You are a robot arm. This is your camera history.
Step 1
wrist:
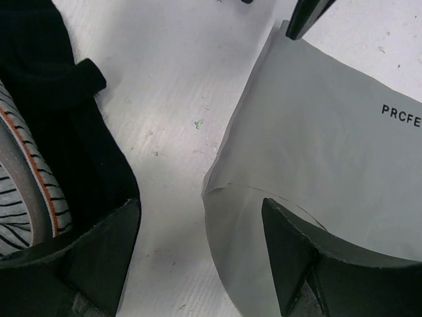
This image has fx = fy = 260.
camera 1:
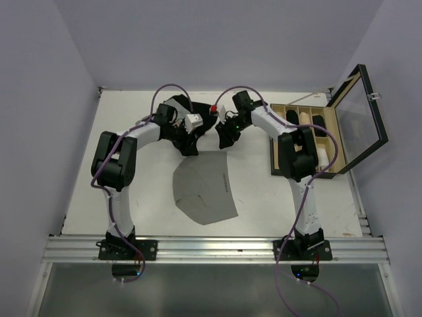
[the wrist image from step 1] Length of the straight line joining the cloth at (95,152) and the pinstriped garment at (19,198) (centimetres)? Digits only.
4.5
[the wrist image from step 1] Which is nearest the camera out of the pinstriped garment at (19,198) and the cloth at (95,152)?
pinstriped garment
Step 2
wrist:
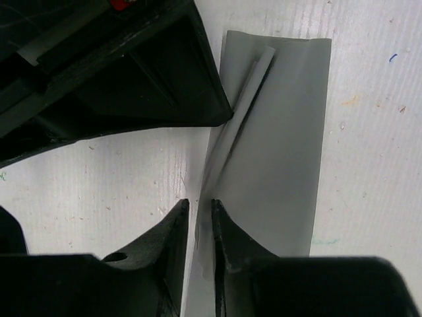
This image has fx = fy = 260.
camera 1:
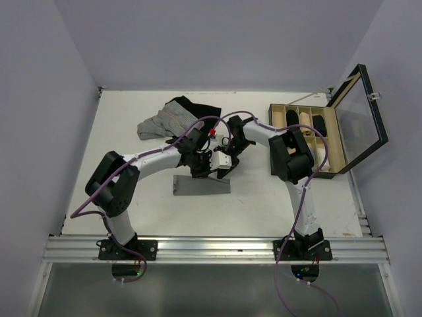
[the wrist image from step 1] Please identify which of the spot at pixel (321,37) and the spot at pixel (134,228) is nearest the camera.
spot at pixel (134,228)
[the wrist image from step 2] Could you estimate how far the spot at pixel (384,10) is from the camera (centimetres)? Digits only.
14.1
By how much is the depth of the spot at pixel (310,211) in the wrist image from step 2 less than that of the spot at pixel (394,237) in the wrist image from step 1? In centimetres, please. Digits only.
2.7
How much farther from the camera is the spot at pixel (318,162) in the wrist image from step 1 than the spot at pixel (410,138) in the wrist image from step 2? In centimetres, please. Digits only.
2.9
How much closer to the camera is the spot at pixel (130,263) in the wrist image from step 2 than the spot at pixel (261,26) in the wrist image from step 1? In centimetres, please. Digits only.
11.7
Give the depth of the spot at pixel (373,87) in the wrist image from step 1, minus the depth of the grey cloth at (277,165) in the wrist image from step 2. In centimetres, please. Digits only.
3.4
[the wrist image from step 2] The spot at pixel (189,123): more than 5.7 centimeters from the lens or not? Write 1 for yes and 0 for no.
1
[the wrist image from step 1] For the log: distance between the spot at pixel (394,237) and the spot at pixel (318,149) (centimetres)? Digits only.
9.6
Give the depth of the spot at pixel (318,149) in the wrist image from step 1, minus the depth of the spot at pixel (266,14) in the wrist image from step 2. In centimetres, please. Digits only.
4.4
